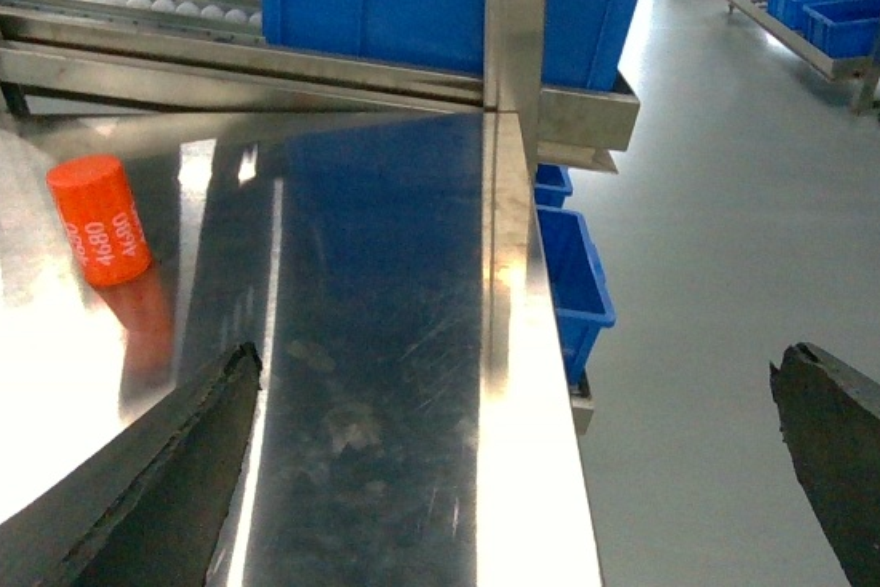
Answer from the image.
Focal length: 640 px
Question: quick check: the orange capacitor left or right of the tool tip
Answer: left

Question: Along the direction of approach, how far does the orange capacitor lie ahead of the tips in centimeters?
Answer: 28.9

